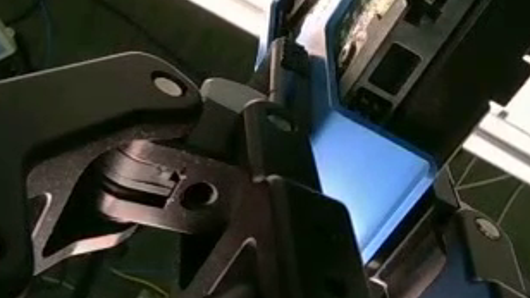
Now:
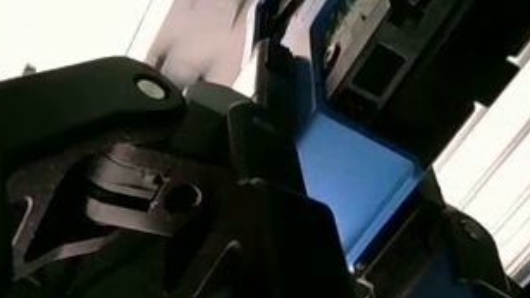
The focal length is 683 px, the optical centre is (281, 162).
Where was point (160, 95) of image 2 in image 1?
on the gripper
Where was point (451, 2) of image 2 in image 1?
moved
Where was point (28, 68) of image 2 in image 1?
out of view
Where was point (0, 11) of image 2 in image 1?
out of view
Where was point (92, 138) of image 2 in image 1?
on the gripper
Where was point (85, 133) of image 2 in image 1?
on the gripper
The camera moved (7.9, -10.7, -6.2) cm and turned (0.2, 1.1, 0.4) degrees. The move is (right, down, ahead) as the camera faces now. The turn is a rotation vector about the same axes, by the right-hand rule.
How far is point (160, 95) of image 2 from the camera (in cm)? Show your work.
Same point in image 1: it moves with the camera, so can't triangulate
Depth by eye ≈ 11.1 cm
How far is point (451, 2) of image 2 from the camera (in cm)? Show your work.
Same point in image 1: it moved, so can't triangulate
Depth by eye ≈ 12.0 cm
